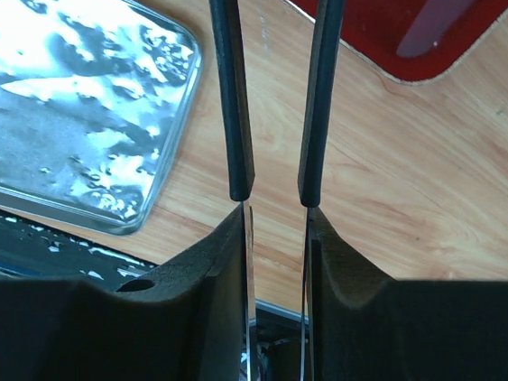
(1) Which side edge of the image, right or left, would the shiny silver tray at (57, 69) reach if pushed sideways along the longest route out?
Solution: right
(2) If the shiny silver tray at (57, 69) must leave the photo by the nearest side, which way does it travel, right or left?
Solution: left
